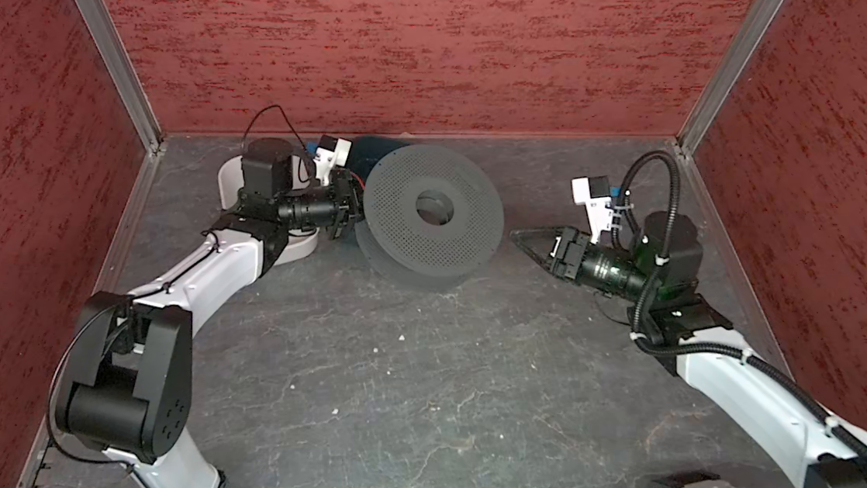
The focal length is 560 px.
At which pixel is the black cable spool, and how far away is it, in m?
(430, 225), 0.744 m
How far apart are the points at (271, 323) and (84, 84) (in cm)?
55.1
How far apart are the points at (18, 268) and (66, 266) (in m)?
0.124
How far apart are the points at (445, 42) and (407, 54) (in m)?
0.078
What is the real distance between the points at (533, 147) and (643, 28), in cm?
31.7
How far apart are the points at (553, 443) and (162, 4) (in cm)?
99.3
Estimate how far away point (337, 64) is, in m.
1.119
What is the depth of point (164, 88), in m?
1.178
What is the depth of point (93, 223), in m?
1.055
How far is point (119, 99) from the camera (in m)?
1.157
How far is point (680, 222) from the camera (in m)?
0.645
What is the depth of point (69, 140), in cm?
96.9
